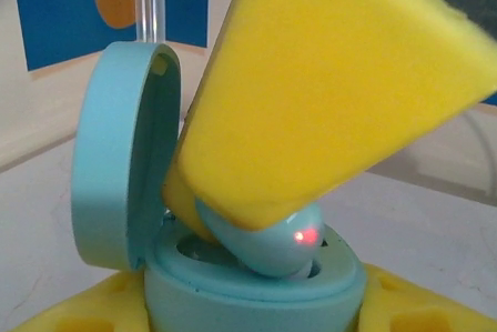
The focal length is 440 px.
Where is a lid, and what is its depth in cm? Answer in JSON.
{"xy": [129, 124], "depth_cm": 5.9}
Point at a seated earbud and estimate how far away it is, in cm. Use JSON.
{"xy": [282, 250], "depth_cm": 5.9}
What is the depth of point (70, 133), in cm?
76.0
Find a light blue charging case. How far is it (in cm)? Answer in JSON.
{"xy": [240, 328], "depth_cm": 6.1}
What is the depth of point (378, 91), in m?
0.048
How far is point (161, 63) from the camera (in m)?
0.086
